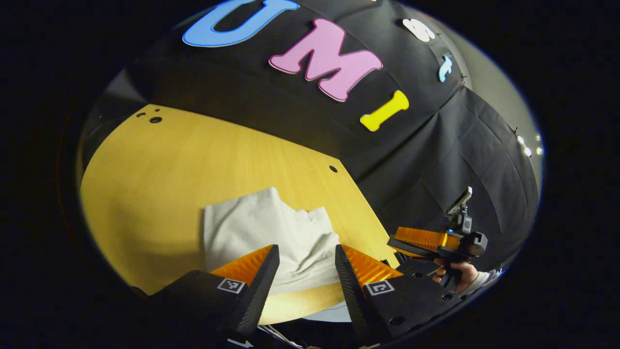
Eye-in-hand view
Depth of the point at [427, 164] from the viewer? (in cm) approximately 86.8 cm
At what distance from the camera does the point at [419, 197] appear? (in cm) approximately 90.3 cm
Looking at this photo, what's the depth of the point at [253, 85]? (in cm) approximately 41.9 cm
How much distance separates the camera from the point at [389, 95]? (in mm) approximately 497 mm
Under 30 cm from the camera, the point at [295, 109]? no
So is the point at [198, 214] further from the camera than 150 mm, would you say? yes
